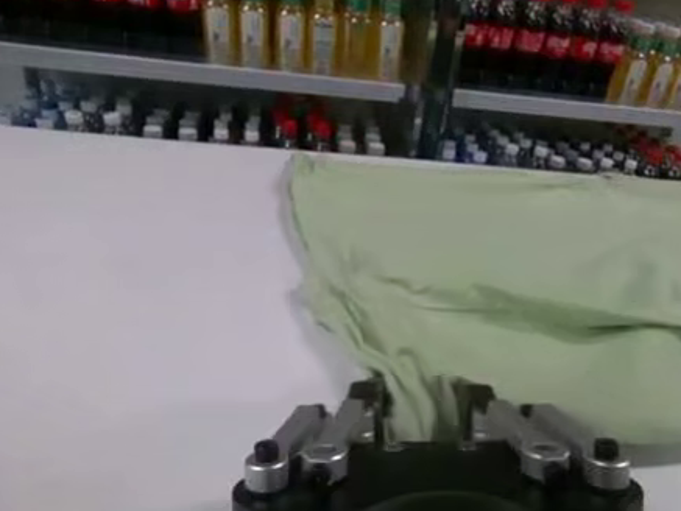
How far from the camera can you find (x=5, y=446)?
0.203 m

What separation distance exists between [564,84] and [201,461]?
4.230ft

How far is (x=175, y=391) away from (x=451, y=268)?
185mm

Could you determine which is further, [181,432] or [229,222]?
[229,222]

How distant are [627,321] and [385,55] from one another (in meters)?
0.983

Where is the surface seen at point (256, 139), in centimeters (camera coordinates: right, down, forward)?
(-18.8, -26.4, 120.4)

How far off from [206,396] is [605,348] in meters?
0.215

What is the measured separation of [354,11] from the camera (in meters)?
1.117

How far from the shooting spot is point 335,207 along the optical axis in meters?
0.392

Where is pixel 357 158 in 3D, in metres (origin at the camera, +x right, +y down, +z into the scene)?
(0.018, -0.093, 0.496)

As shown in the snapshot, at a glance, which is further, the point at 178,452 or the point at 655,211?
the point at 655,211

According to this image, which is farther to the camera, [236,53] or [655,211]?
[236,53]

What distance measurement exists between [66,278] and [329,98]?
1158mm

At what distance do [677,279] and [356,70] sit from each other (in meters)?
0.946

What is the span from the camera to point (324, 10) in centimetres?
110.7

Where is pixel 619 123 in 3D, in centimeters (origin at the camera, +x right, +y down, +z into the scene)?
(83.8, -39.6, 147.7)

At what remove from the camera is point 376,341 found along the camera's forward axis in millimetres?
266

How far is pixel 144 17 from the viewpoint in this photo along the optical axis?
3.560ft

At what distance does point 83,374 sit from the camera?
237mm

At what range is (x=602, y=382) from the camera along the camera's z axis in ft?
0.841

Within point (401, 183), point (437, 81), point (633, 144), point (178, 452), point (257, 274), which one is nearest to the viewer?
point (178, 452)

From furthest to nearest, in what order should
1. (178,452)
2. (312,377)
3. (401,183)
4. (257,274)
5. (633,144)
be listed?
(633,144) > (401,183) > (257,274) > (312,377) > (178,452)

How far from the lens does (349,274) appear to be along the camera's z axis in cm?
31.9
